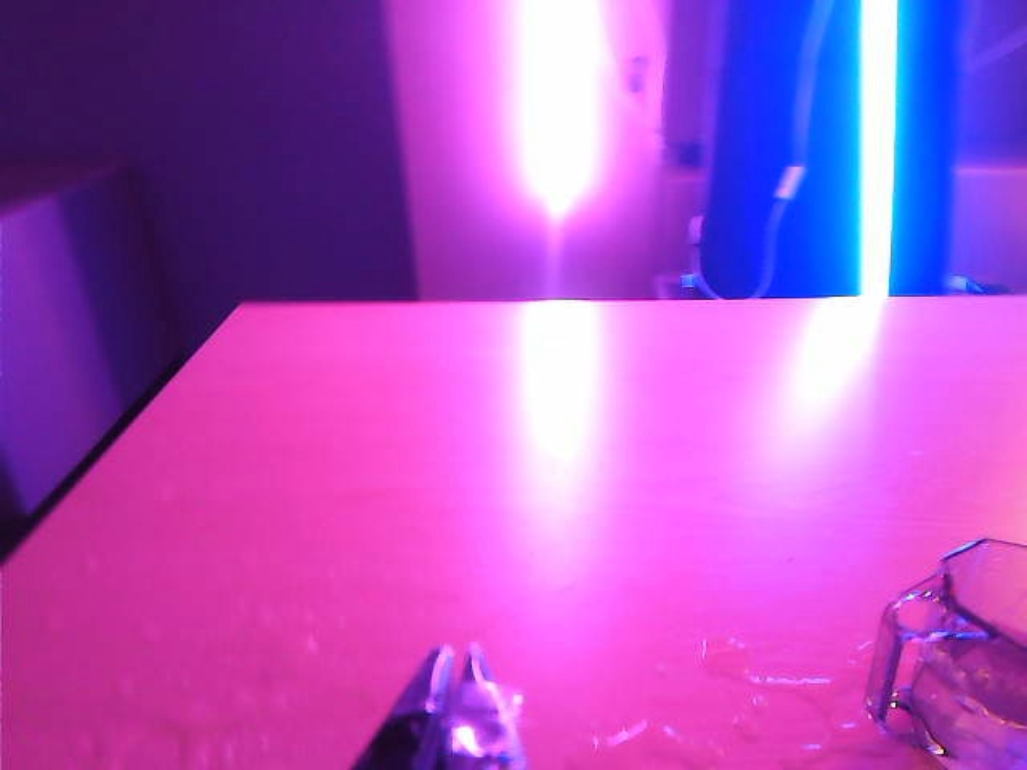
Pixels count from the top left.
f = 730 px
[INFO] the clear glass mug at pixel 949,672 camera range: 34.2 cm
